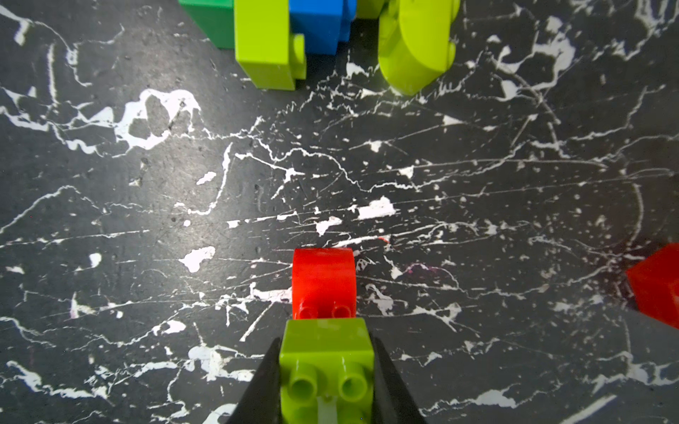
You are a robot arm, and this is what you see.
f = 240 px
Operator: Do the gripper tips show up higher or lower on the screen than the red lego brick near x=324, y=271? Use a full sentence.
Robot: The gripper tips are lower in the image.
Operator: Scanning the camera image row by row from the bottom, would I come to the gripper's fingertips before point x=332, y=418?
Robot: No.
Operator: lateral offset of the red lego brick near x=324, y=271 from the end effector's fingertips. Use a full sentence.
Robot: Taken left-right from the claw, the red lego brick near x=324, y=271 is located 3 millimetres to the left.
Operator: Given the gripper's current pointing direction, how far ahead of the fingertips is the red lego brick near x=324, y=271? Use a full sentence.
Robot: Along where the gripper points, the separation between its tips and the red lego brick near x=324, y=271 is 23 millimetres.
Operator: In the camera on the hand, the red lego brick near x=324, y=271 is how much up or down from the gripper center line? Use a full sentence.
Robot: The tool-frame vertical offset from the gripper line to the red lego brick near x=324, y=271 comes out to 19 millimetres up.
